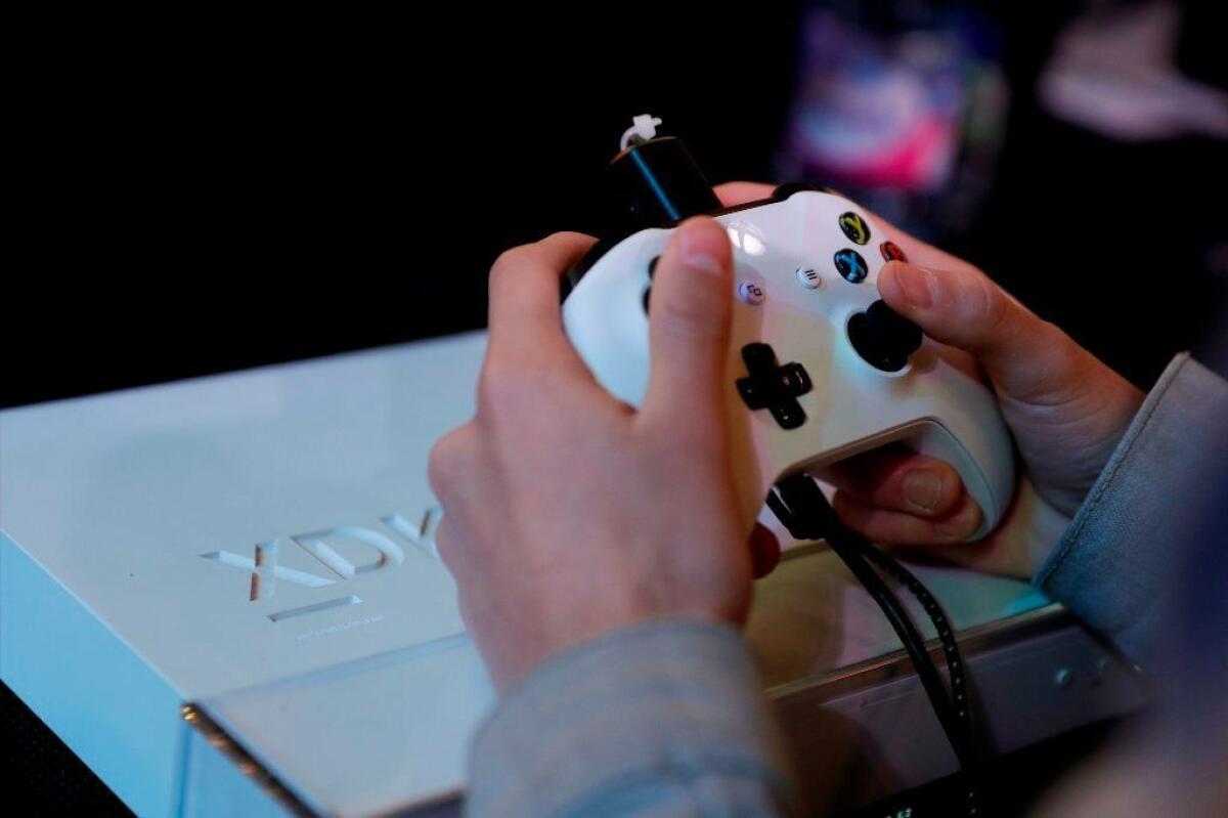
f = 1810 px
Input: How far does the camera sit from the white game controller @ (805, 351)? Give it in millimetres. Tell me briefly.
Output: In camera coordinates, the white game controller @ (805, 351) has a depth of 537 mm.
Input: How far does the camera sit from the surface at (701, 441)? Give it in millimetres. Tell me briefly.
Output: In camera coordinates, the surface at (701, 441) has a depth of 467 mm.
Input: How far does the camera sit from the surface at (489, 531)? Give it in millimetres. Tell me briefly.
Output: In camera coordinates, the surface at (489, 531) has a depth of 470 mm.
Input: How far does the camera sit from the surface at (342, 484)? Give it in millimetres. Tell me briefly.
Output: In camera coordinates, the surface at (342, 484) has a depth of 604 mm.
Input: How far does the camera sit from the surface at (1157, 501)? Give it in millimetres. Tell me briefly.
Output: In camera coordinates, the surface at (1157, 501) has a depth of 573 mm.
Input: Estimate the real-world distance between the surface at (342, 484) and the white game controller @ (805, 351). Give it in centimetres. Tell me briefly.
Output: Straight-line distance, the surface at (342, 484) to the white game controller @ (805, 351): 16.8 cm.
